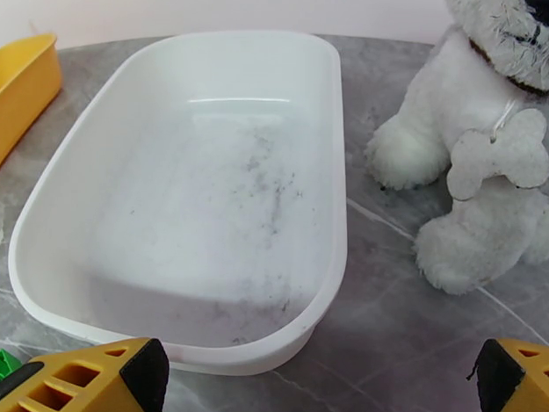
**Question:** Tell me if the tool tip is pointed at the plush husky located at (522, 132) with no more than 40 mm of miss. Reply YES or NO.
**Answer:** NO

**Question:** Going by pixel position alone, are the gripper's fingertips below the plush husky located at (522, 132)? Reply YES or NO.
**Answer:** YES

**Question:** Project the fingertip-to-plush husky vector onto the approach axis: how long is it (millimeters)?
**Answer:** 71 mm

